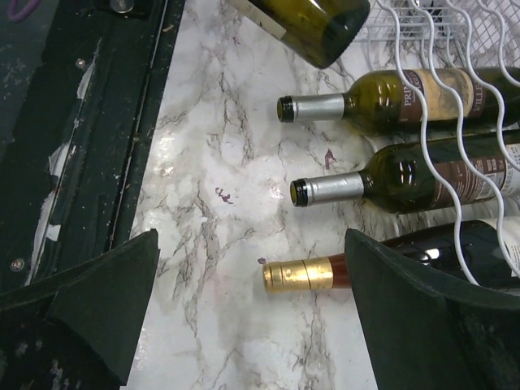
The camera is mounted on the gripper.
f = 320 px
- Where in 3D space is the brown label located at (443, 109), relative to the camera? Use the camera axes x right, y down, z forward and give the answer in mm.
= (194, -95, 338)
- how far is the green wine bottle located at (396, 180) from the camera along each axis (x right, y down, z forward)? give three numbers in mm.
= (131, -16, 312)
